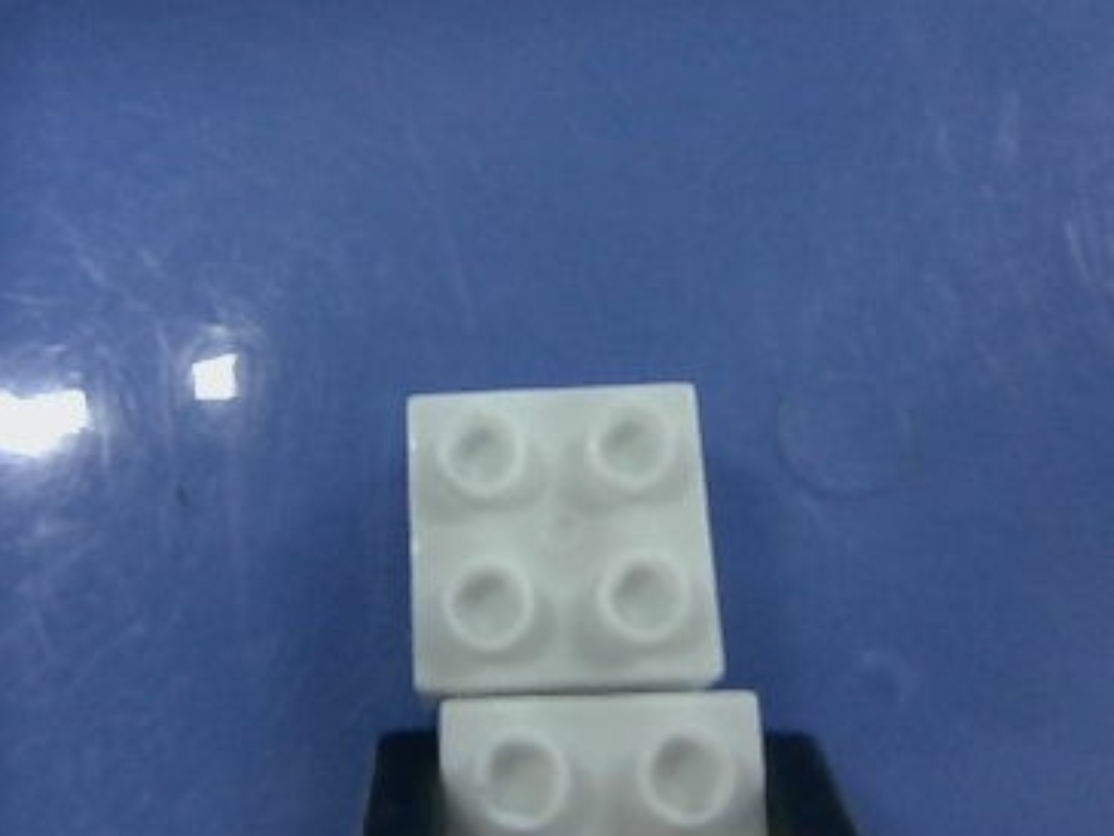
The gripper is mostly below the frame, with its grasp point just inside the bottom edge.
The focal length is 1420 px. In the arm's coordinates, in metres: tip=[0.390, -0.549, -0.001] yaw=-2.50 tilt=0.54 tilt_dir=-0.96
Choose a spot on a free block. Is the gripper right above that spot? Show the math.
Free block: pixel (563, 535)
Spot straight below the gripper: (596, 822)
Offset right in the image ≈ -0.003 m
Offset up in the image ≈ 0.027 m
Image right, in the arm's axes = (cos(yaw), sin(yaw)) = (cos(-2.50), sin(-2.50)) = (-0.801, -0.598)
Image up, in the arm's axes = (-sin(yaw), cos(yaw)) = (0.598, -0.801)
Move = offset right × image right + offset up × image up = -0.003 × (-0.801, -0.598) + 0.027 × (0.598, -0.801) = (0.019, -0.020) m
New position = tip + move = (0.390, -0.549) + (0.019, -0.020) = (0.409, -0.569) m
Length of the move = √(0.019² + (-0.020)²) = 0.028 m
Lined up (within 0.02 m)? 0.028 ≥ 0.02, so no
